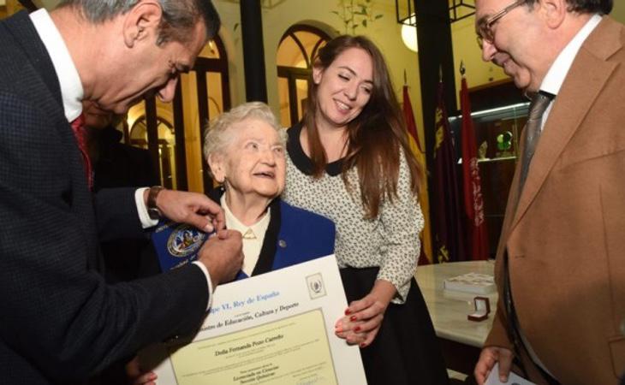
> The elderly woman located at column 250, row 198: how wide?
1.3 ft
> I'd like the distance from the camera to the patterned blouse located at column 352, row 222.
5.4 ft
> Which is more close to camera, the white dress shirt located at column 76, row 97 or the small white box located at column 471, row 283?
The white dress shirt
